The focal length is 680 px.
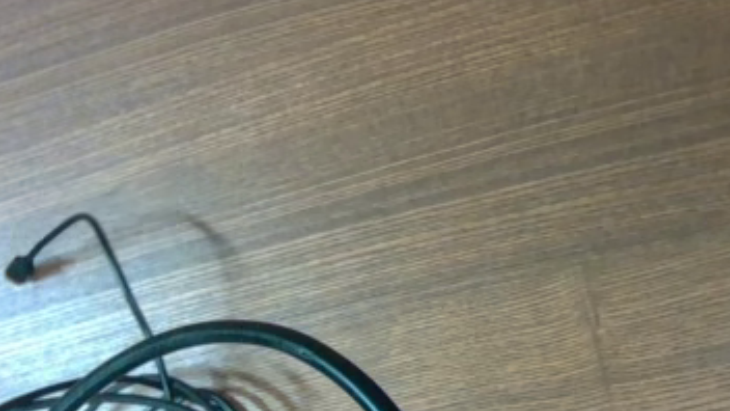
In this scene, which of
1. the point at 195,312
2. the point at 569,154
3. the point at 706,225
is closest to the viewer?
the point at 706,225

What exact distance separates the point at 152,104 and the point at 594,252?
0.24 meters

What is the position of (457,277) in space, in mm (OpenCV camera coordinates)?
(44, 34, 315)

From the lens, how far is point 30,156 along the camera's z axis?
0.39m

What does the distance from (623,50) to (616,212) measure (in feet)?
0.26

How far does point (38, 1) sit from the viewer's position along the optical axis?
1.360 feet

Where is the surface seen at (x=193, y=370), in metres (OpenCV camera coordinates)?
(-0.085, 0.083, 0.341)

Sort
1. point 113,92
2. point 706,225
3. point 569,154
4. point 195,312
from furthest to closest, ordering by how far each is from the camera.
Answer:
point 113,92
point 195,312
point 569,154
point 706,225

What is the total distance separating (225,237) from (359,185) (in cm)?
7.5

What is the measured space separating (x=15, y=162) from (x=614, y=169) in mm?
321

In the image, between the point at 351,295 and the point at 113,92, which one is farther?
the point at 113,92

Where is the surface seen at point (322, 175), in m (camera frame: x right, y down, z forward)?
(-0.020, -0.014, 0.345)

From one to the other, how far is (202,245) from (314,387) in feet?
0.31

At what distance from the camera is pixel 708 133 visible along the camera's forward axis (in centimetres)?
29.8

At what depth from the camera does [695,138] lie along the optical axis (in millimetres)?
299

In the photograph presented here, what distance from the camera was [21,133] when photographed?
1.307ft

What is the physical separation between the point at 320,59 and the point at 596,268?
175mm

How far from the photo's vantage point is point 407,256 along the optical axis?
324 millimetres

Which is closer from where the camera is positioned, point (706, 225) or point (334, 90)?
point (706, 225)

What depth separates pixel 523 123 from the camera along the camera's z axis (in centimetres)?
32.3

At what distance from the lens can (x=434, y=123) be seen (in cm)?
33.5

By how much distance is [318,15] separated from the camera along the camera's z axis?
1.196 feet

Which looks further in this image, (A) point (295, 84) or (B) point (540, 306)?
(A) point (295, 84)
